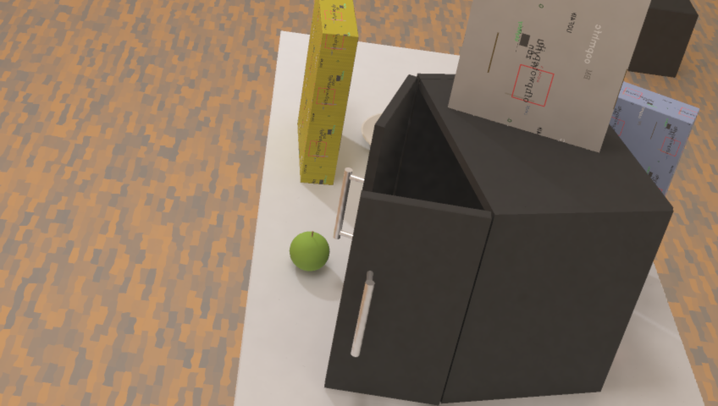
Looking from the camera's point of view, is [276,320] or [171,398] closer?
[276,320]

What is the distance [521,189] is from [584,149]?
15.0 cm

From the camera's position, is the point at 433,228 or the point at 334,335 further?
the point at 334,335

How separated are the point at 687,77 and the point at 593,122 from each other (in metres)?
3.257

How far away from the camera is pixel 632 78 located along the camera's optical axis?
4.359 m

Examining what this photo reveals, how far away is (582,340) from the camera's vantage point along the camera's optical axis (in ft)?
4.700

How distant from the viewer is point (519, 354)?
142.0 cm

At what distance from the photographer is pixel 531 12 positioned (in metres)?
1.339

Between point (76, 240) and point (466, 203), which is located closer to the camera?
point (466, 203)

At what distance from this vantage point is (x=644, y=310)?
1.673 m

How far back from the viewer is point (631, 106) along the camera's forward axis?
1570 mm

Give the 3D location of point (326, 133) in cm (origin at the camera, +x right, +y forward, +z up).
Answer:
(-5.3, 175.4, 11.4)

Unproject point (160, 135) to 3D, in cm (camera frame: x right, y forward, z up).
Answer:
(-64.5, 349.0, 21.9)

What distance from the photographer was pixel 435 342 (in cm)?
136.9

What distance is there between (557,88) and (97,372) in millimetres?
1620

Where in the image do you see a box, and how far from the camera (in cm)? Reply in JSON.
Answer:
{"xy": [326, 89], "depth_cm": 170.5}

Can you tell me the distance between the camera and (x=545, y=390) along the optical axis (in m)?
1.478

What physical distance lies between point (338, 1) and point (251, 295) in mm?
514
